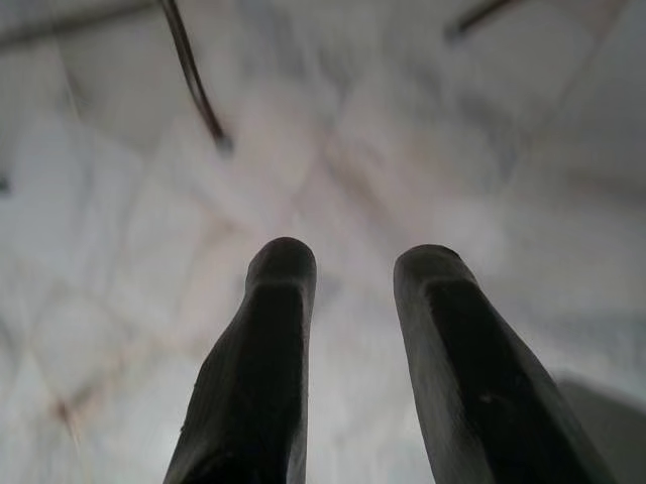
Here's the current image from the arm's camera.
Which is closest to the camera between the spot at (508, 288) and the spot at (109, 69)?
=> The spot at (508, 288).
Please estimate how far the spot at (150, 142) lies from the spot at (374, 279). Report lengths in cm. A rough figure will do.
=> 46 cm.
How far from the spot at (610, 347) is the spot at (303, 221), in cm? A rough figure will do.
=> 48 cm.
which is nearer, the spot at (150, 142) or the spot at (610, 347)
=> The spot at (610, 347).
how far away is the spot at (222, 307) from the camera in this shot
Report lengths in cm. A rough figure will do.
=> 67 cm.
Any idea how far the spot at (508, 288) is from the spot at (222, 307), in cm? A rough figure will do.
=> 44 cm.
distance camera the spot at (303, 221)
Report lengths in cm. A rough figure will do.
=> 65 cm.
